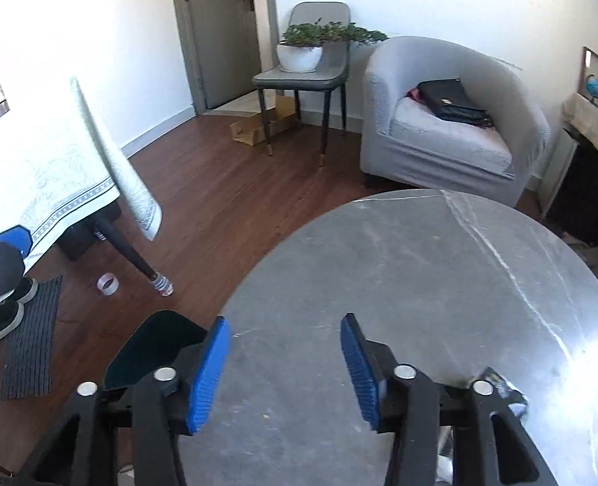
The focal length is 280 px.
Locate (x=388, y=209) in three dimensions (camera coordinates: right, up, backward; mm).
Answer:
(96, 36, -282)

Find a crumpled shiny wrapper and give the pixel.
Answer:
(503, 388)

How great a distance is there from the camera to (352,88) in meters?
1.383

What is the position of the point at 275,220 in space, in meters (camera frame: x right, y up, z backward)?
(-0.090, 0.087, -1.060)

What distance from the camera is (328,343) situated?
0.608ft

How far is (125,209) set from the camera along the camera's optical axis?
3.880 feet

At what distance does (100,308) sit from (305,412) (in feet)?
3.184

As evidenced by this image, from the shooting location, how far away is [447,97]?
92.6 centimetres

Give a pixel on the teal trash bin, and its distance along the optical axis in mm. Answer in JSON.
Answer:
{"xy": [155, 350], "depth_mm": 493}

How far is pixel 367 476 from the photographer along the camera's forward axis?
0.118 meters

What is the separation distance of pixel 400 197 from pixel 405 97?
1051mm

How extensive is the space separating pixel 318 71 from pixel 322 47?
195 mm

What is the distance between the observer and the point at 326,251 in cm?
24.4

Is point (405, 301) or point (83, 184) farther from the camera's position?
point (83, 184)

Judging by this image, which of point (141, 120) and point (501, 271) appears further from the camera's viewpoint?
point (141, 120)

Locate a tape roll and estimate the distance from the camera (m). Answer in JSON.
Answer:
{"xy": [108, 283], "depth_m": 0.835}

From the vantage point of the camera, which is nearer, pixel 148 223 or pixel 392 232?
pixel 392 232

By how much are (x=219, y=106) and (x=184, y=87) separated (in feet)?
1.367

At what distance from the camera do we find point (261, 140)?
5.024 ft

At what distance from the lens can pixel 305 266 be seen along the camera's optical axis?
23.3cm
